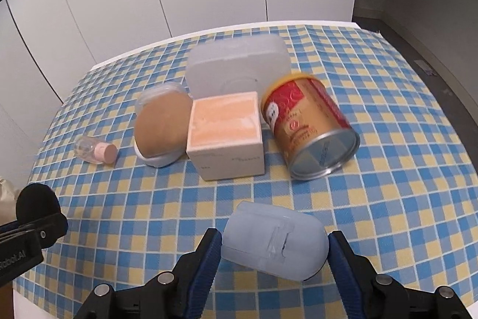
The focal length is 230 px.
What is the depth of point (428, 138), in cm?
19.6
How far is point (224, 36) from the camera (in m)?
0.313
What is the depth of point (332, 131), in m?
0.138
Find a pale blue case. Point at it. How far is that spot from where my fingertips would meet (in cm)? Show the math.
Where the fingertips would meet: pixel (274, 239), depth: about 12.9 cm
Pale blue case: pixel (275, 240), depth: about 11.7 cm
Ahead = object depth - fingertip depth = 11.7 - 12.9 = -1.2 cm
Right of the fingertips: about 0.1 cm
Down from the fingertips: about -0.3 cm
Total distance = sqrt(ahead^2 + right^2 + down^2) = sqrt((-1.2)^2 + 0.1^2 + (-0.3)^2) = 1.2 cm
